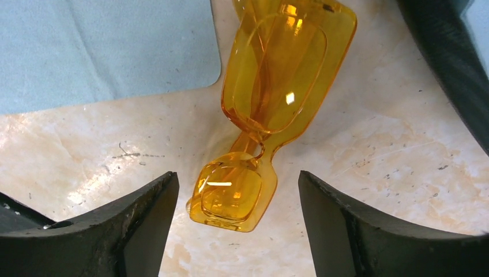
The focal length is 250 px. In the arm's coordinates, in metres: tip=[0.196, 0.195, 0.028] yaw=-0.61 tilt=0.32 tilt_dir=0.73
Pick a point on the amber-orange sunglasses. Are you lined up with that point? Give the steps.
Amber-orange sunglasses: pixel (271, 104)
Going straight down, the gripper lands at: (236, 158)
Offset right in the image ≈ 0.015 m
Offset up in the image ≈ 0.050 m
Image right, in the arm's axes = (cos(yaw), sin(yaw)) = (cos(-0.61), sin(-0.61)) = (0.820, -0.573)
Image up, in the arm's axes = (-sin(yaw), cos(yaw)) = (0.573, 0.820)
Move = offset right · image right + offset up · image up = 0.015 · (0.820, -0.573) + 0.050 · (0.573, 0.820) = (0.041, 0.032) m
Target = tip + move = (0.196, 0.195) + (0.041, 0.032) = (0.237, 0.227) m
Distance to move = √(0.041² + 0.032²) = 0.052 m
Lined up (within 0.02 m)? 0.052 ≥ 0.02, so no
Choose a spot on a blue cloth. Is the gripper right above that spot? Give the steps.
Blue cloth: pixel (104, 46)
Going straight down, the gripper lands at: (236, 158)
Offset right in the image ≈ -0.063 m
Offset up in the image ≈ 0.071 m
Image right, in the arm's axes = (cos(yaw), sin(yaw)) = (cos(-0.61), sin(-0.61)) = (0.820, -0.573)
Image up, in the arm's axes = (-sin(yaw), cos(yaw)) = (0.573, 0.820)
Move = offset right · image right + offset up · image up = -0.063 · (0.820, -0.573) + 0.071 · (0.573, 0.820) = (-0.011, 0.094) m
Target = tip + move = (0.196, 0.195) + (-0.011, 0.094) = (0.185, 0.289) m
Distance to move = √((-0.011)² + 0.094²) = 0.095 m
Lined up (within 0.02 m)? 0.095 ≥ 0.02, so no
